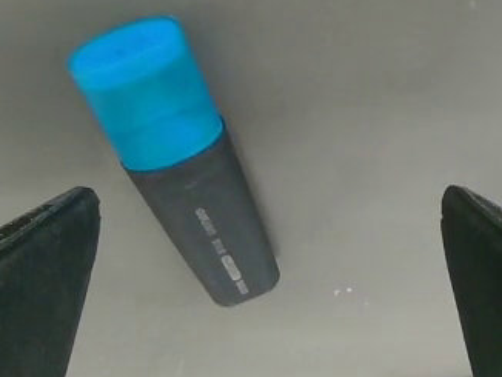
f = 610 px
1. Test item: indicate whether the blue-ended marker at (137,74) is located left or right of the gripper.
Left
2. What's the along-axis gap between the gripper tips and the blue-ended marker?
1.2 cm
